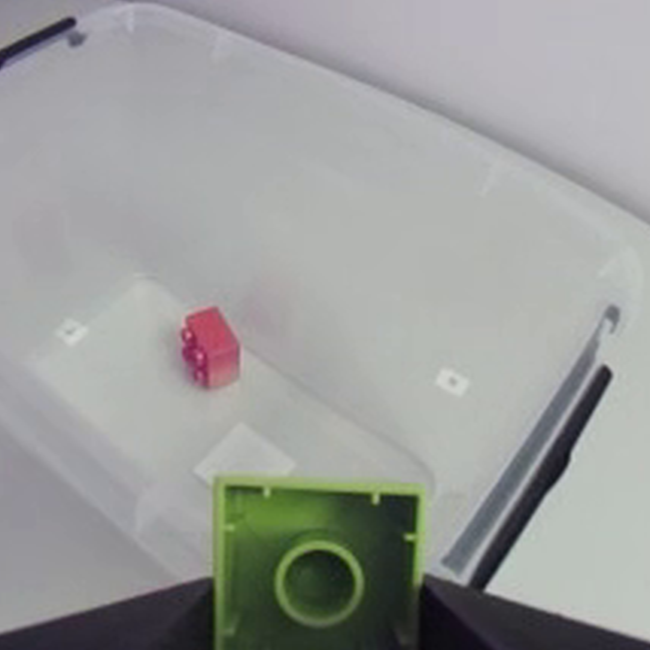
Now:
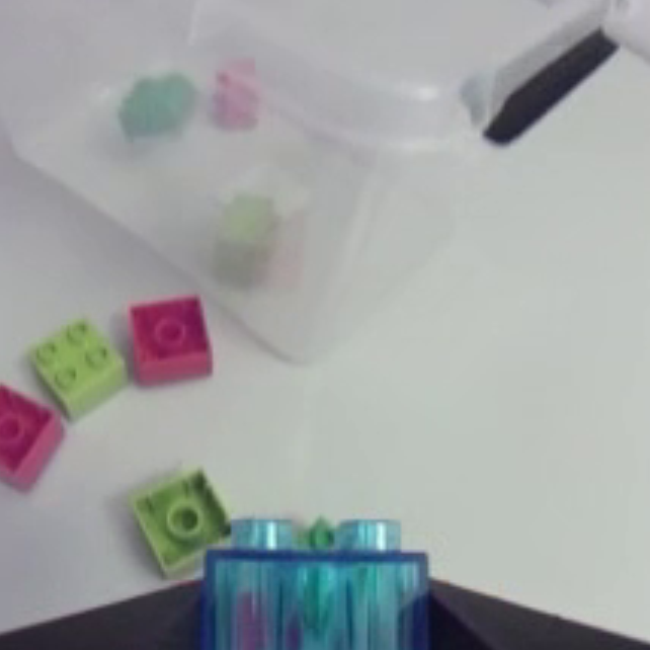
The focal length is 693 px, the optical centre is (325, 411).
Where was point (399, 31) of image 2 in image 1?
[376, 302]
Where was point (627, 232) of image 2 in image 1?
[618, 459]
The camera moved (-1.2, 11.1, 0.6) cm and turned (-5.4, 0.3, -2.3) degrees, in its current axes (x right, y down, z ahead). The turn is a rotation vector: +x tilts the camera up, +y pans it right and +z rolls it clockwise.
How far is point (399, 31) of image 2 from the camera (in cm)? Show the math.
Match in image 1: (376, 302)
Lens distortion: too large to triangulate
Depth: about 31.0 cm
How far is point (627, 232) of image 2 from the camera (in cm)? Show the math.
Match in image 1: (618, 459)
Lens distortion: too large to triangulate
Depth: about 39.4 cm
